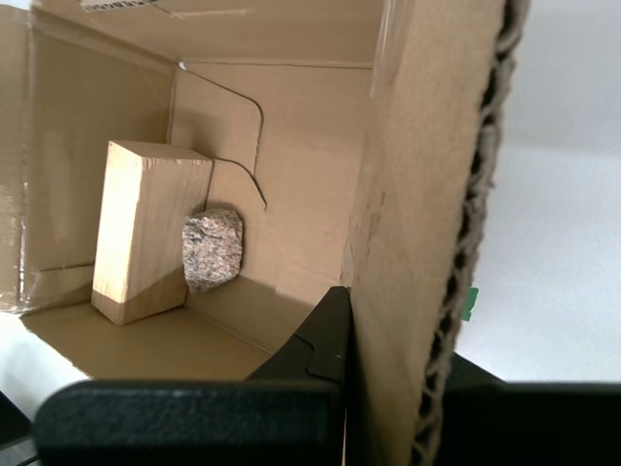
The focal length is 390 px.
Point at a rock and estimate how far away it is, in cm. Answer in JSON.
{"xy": [212, 232], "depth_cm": 26.2}
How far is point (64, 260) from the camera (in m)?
0.267
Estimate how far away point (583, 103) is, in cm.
17.6
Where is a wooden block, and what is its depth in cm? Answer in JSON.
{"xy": [156, 184], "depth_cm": 24.3}
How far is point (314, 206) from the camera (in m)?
0.247
